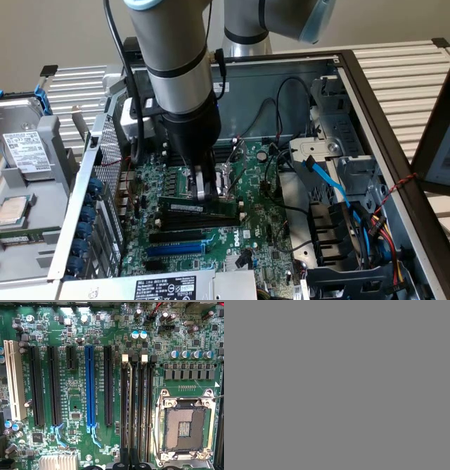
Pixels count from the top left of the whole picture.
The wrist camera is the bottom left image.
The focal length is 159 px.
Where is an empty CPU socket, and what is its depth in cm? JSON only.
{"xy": [186, 427], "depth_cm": 19.9}
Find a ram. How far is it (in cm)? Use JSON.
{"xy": [130, 401], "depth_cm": 18.8}
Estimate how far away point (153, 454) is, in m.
0.20
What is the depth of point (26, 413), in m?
0.19
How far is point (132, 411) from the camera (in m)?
0.19
